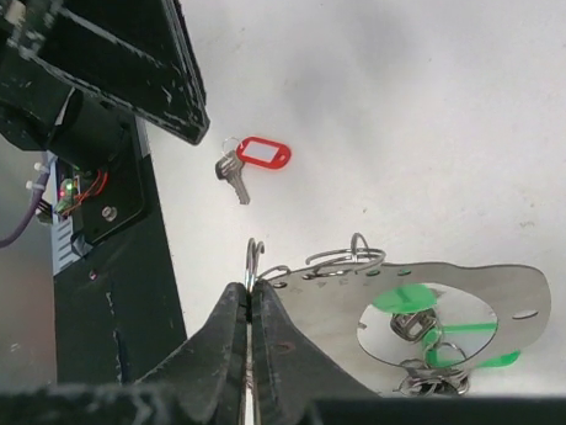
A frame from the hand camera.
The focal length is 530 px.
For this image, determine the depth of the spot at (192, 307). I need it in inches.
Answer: Estimated at 15in.
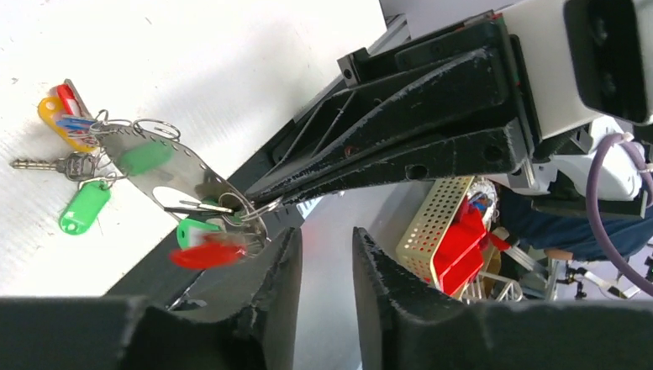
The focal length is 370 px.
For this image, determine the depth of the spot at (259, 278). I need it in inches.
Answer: Estimated at 4in.
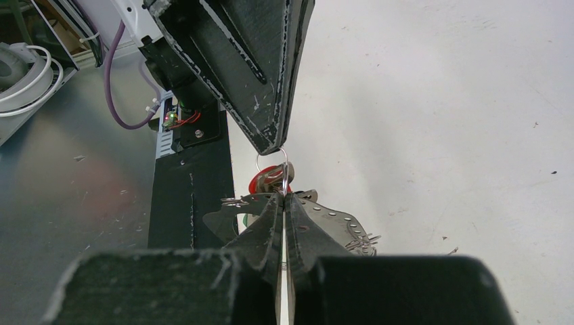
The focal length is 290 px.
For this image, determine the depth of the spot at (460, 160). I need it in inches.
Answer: Estimated at 14in.
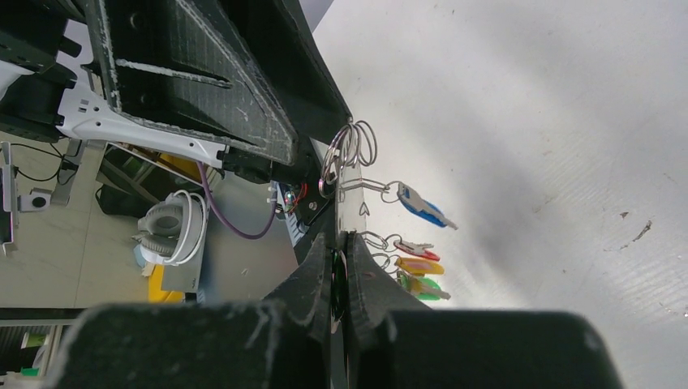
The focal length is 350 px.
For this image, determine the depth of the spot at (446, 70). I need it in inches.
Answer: Estimated at 16in.
